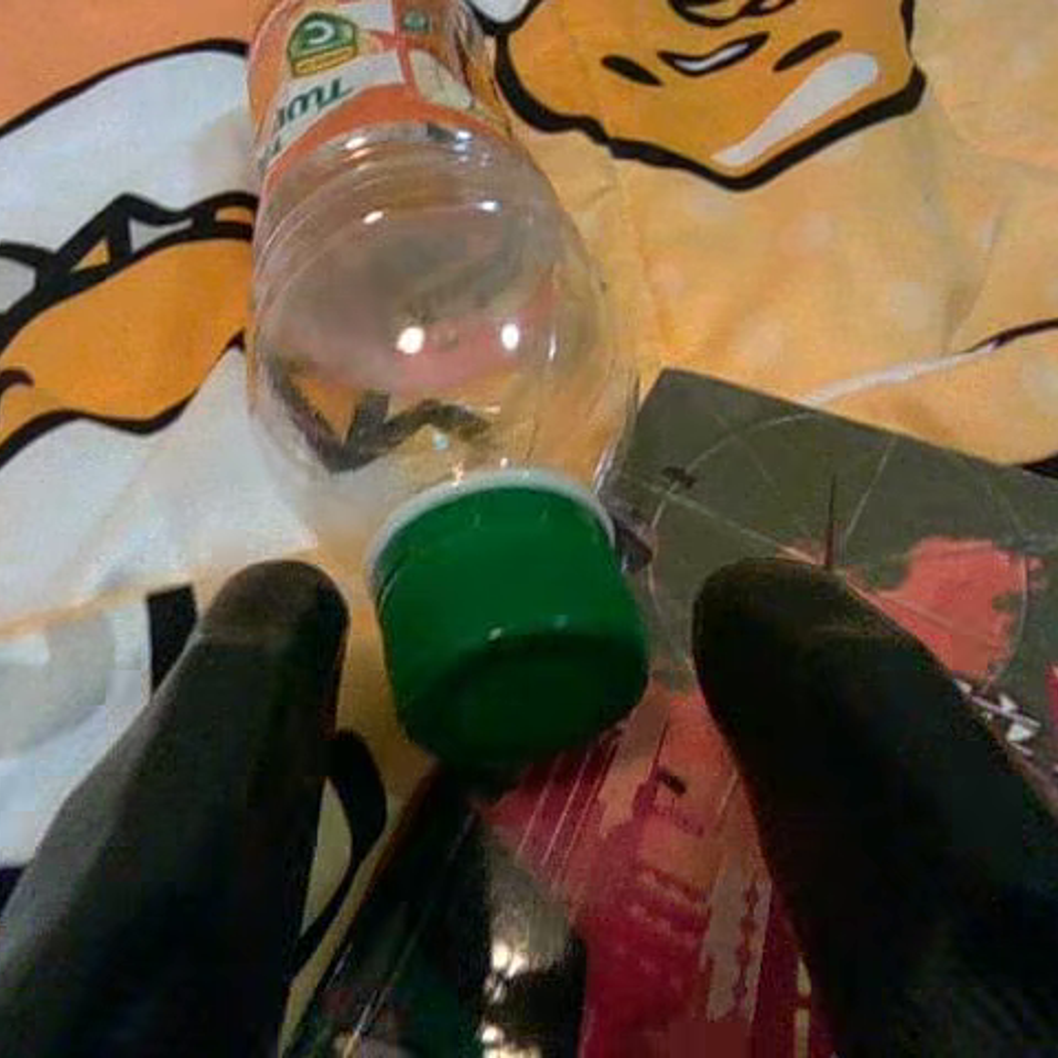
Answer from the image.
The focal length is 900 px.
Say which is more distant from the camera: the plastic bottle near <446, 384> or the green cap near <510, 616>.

plastic bottle

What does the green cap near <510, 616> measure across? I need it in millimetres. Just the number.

28

